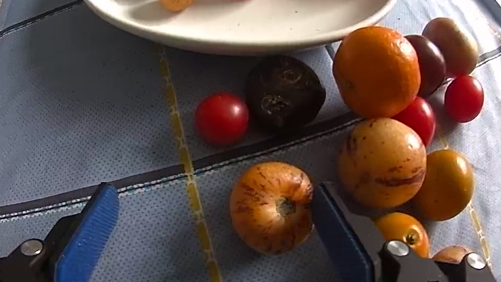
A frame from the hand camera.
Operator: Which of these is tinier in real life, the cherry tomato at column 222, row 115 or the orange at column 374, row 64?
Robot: The cherry tomato.
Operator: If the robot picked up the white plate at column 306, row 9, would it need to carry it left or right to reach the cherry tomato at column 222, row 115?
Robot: Left.
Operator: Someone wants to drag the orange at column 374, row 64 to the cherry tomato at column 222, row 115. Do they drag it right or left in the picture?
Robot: Left.
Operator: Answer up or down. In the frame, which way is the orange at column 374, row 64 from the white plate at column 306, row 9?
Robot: Down.
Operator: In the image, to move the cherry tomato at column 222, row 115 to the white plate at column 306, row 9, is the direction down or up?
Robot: Up.
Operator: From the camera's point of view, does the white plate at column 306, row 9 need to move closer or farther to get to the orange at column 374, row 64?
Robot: Closer.
